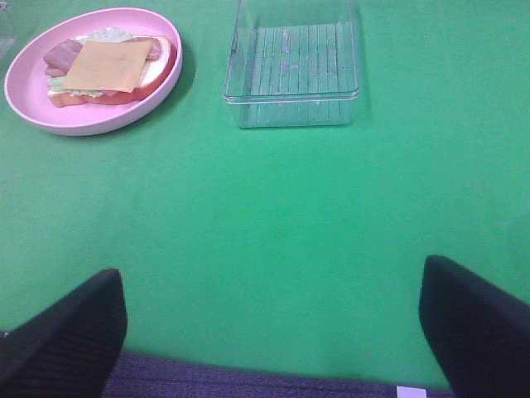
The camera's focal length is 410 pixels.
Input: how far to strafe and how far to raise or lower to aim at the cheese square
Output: 17.6 centimetres to the left; 2.9 centimetres up
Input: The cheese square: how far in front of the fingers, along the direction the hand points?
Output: 39.7 centimetres
